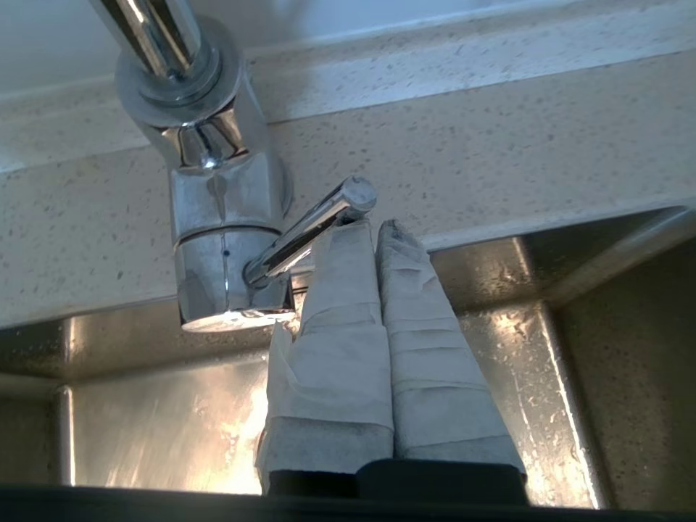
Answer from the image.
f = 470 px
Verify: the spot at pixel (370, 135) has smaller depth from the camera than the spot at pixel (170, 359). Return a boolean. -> True
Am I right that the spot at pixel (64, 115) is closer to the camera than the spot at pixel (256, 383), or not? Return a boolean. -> True
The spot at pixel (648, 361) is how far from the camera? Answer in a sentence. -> The spot at pixel (648, 361) appears at a camera distance of 33.6 centimeters.
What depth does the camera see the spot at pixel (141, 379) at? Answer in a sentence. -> From where the picture was taken, the spot at pixel (141, 379) is about 45.1 centimeters away.
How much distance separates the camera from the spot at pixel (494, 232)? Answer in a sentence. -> In this image, the depth of the spot at pixel (494, 232) is roughly 26.4 centimeters.
